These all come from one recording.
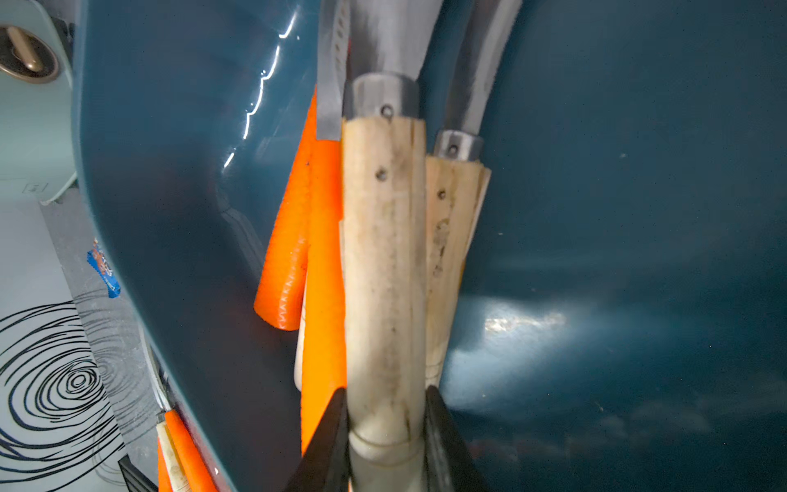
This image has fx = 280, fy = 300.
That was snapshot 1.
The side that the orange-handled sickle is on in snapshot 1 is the left.
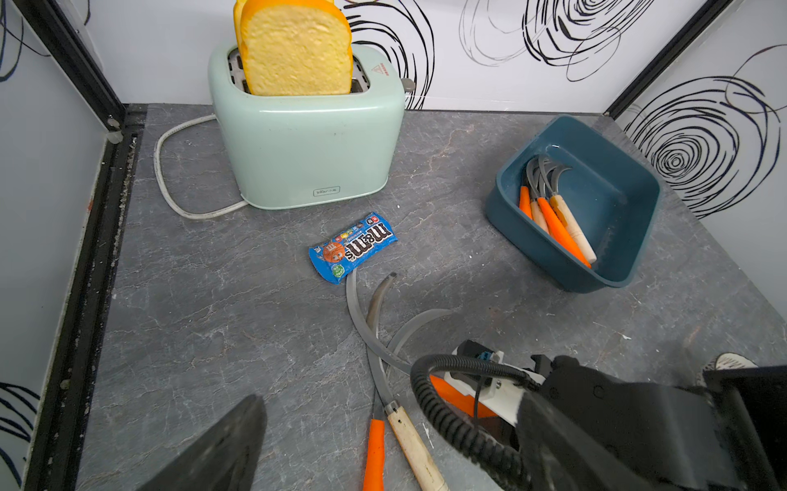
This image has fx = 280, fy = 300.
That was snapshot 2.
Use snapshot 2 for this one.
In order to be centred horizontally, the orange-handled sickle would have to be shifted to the left.
